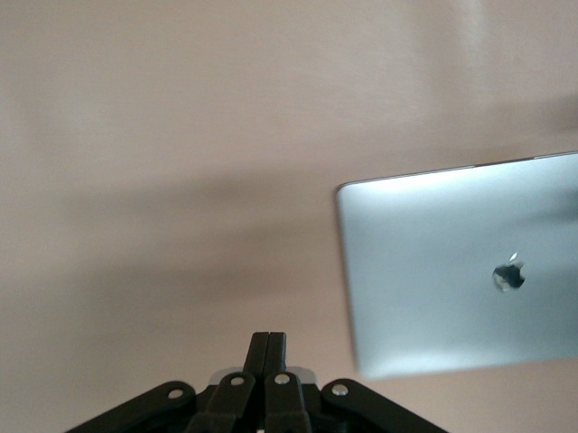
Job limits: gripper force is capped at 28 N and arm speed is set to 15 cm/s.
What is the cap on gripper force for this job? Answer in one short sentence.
The gripper force is capped at 28 N.

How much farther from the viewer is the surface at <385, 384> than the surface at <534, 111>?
75 mm

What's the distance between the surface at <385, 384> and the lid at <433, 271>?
140 mm

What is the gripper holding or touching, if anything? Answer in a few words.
Nothing, it looks empty.

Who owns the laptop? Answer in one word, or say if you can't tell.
Unknown

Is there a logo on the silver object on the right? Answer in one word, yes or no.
Yes

